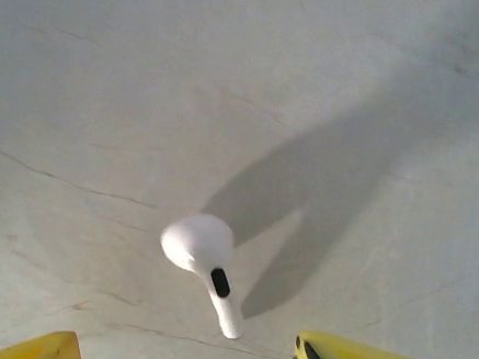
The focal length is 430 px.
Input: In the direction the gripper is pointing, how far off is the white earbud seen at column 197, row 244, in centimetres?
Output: 1.5 cm forward.
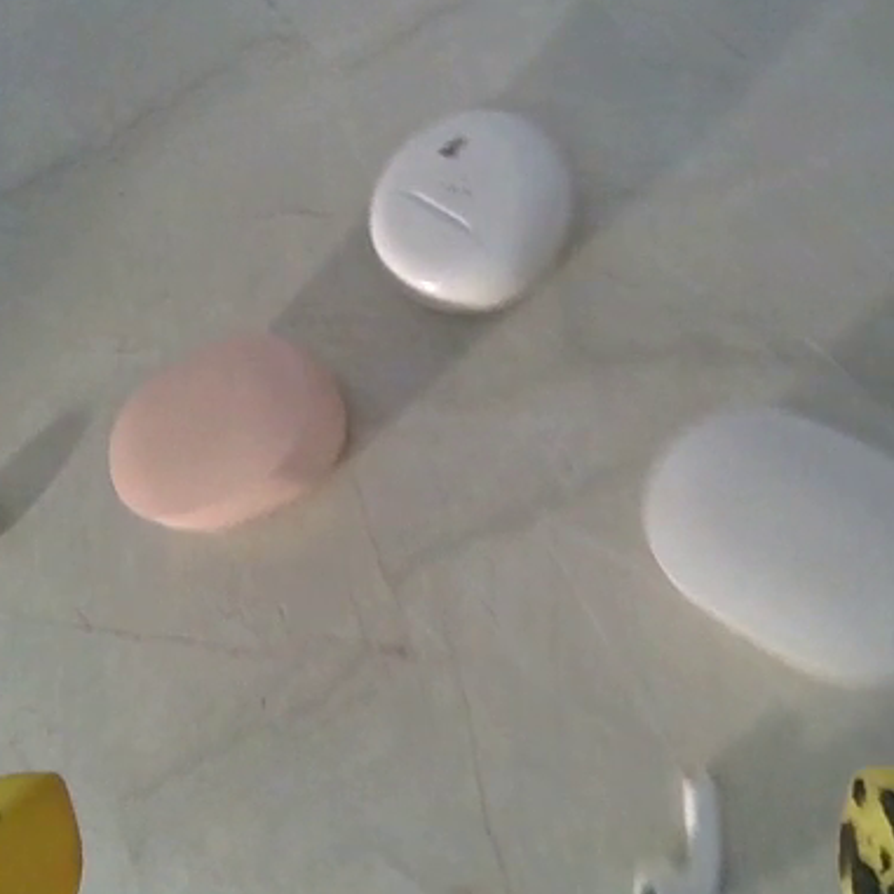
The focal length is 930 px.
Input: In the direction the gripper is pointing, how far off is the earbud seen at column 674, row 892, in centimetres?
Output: 5.2 cm forward.
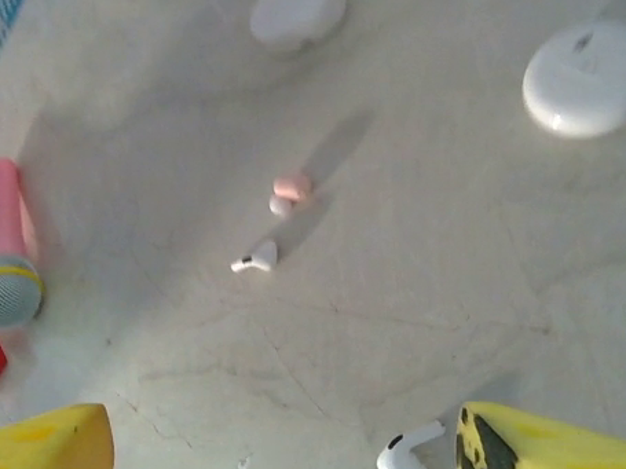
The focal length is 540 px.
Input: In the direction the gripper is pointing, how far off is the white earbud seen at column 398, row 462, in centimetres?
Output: 8.8 cm forward.
